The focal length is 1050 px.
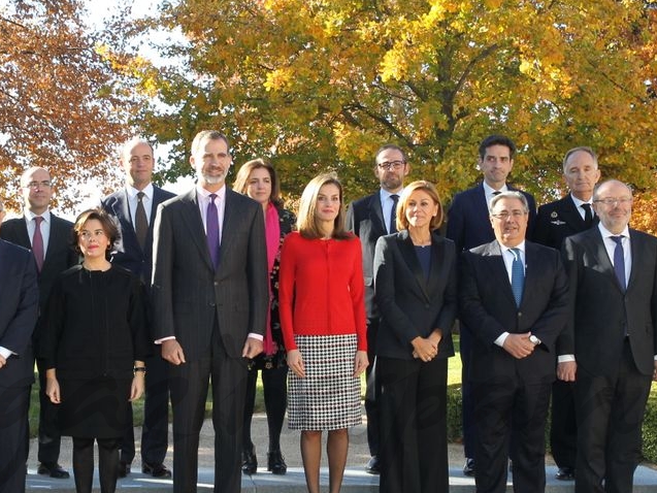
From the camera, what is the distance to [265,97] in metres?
13.9

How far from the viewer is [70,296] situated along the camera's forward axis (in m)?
5.89

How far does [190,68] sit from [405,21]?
3.38m

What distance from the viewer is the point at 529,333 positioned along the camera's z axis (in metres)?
6.26

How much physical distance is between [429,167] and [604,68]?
2.55 meters

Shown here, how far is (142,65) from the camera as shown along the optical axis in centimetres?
1431

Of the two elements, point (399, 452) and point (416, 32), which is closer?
point (399, 452)

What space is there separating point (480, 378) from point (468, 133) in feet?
24.9

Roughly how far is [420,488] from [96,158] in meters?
12.5

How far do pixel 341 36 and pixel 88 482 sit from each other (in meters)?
9.01

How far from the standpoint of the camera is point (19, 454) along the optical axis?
5.85m

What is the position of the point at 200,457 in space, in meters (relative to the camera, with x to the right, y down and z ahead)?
(-1.06, 1.75, 8.65)

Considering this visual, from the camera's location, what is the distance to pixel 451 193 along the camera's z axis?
43.2ft

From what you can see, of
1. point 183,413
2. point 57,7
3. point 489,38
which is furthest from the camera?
point 57,7

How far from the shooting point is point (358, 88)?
1449cm

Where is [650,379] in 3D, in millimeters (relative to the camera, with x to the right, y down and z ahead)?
(1909, 790, 6454)

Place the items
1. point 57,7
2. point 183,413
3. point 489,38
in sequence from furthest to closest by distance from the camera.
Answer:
point 57,7 → point 489,38 → point 183,413

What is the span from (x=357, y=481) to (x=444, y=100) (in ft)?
27.7

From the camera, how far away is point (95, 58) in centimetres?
1805

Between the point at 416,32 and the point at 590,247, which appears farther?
the point at 416,32

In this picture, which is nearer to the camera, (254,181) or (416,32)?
(254,181)

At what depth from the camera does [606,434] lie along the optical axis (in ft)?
21.3

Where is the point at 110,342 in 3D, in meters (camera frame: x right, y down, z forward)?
(-1.23, 0.54, 5.87)
